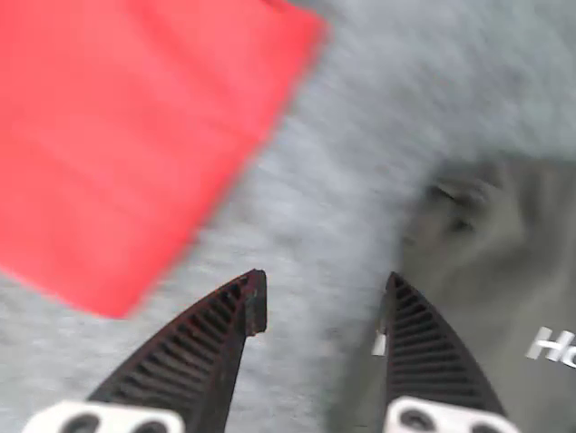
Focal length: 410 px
How far away from the viewer does the point at column 445, row 52 sit?
(a) 16.6 centimetres
(b) 8.1 centimetres
Answer: a
I need the actual distance from the red shirt at pixel column 133, row 135 to the point at column 445, row 52, not the on-screen one.
(a) 13.5 centimetres
(b) 22.1 centimetres
(c) 8.2 centimetres
(d) 5.0 centimetres
Answer: a
Distance from the point at column 15, row 209 to the point at column 529, row 282?
(a) 43.6 centimetres
(b) 24.2 centimetres
Answer: b
Distance from the point at column 532, row 48 to the point at column 193, row 281?
(a) 12.0 centimetres
(b) 41.6 centimetres
(c) 27.5 centimetres
(d) 18.2 centimetres
Answer: d
